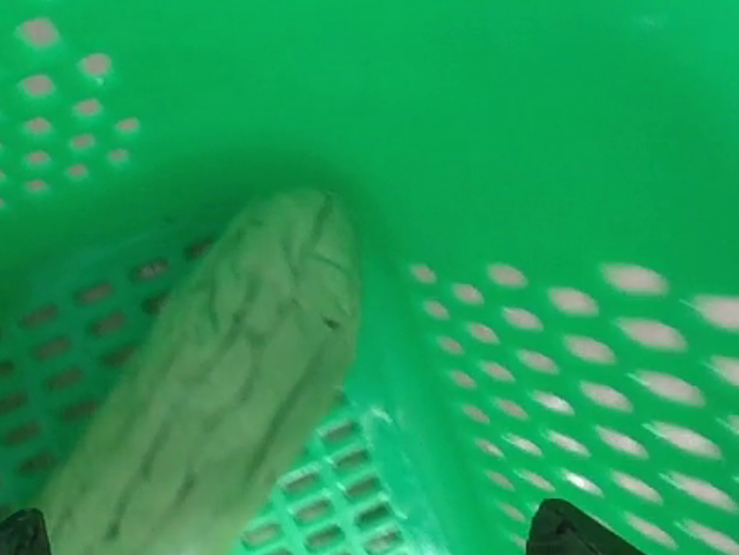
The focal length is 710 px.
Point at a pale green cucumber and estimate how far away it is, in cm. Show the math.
Pixel: (215, 406)
Edges: (100, 411), (255, 512)
Apparent span = √((255 − 100)² + (512 − 411)²) = 185 px
True span ≈ 3.0 cm
Depth = focal length × true span / apparent span = 710 × 3.0 / 185 = 11.5 cm
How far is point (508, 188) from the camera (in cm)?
8.9
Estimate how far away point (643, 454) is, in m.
0.098
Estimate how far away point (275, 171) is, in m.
0.118
